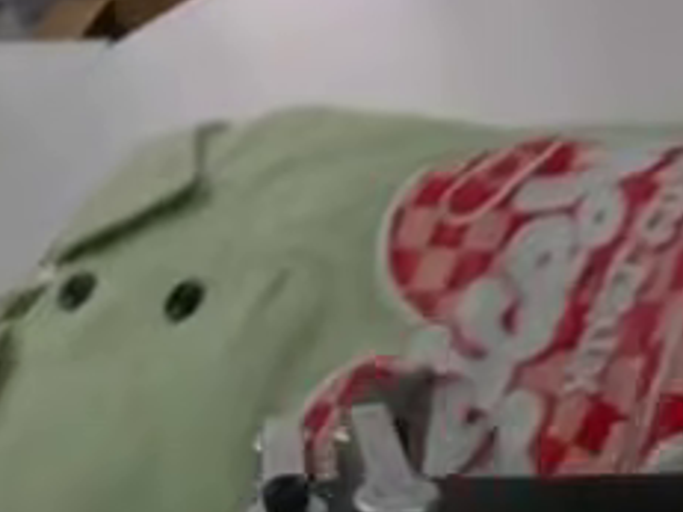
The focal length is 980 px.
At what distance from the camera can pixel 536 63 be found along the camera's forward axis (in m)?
0.432

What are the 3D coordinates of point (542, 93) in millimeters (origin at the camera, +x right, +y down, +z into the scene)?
(85, -69, 405)

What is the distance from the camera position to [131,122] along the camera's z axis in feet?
1.935

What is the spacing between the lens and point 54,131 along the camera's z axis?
63.6 cm

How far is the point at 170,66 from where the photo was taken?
65.3 centimetres

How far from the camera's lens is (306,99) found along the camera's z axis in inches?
20.12

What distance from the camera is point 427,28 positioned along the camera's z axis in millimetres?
522

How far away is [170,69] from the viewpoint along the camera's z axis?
2.124 feet

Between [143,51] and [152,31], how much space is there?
38mm

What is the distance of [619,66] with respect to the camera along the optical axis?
395 millimetres

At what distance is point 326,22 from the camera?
1.968ft

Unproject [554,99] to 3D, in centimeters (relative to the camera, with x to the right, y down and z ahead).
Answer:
(8.8, -6.5, 39.6)

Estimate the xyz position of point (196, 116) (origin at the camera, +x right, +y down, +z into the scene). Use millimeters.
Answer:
(-76, -76, 556)
